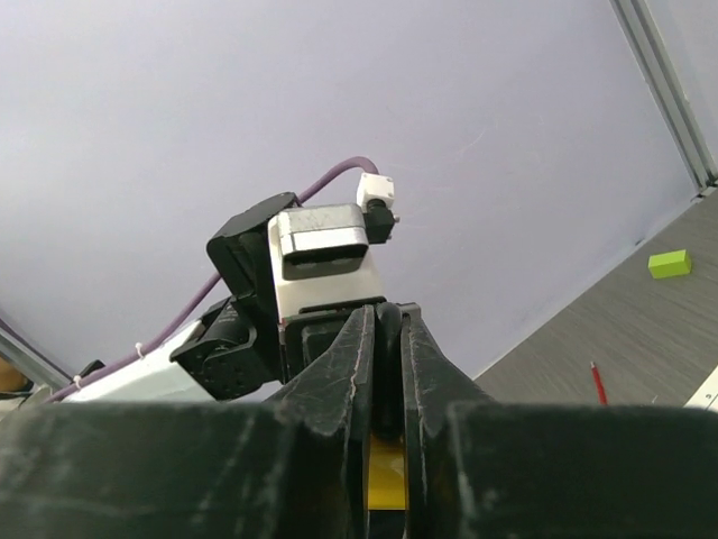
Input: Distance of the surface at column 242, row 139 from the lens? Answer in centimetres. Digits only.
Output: 70
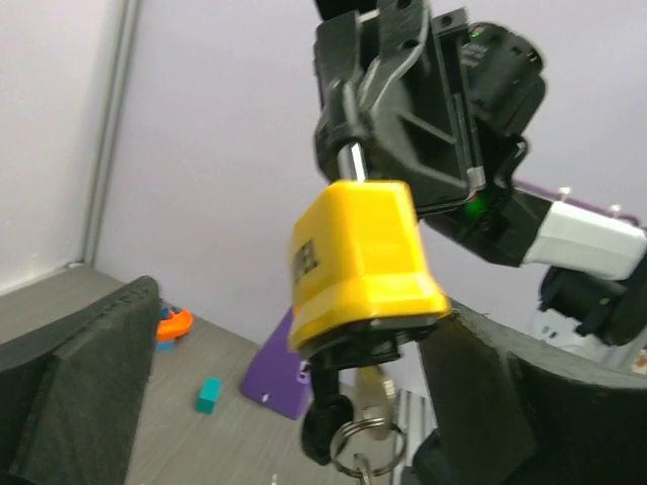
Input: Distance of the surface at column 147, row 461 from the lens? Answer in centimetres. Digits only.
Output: 53
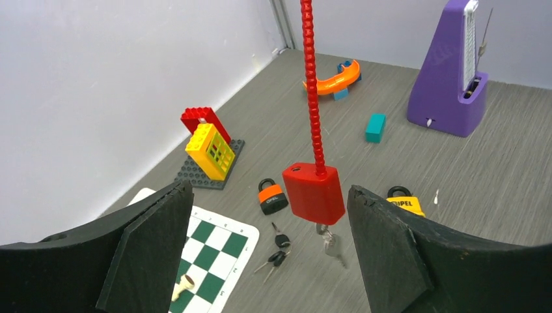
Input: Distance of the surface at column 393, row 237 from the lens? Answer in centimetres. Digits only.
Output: 9
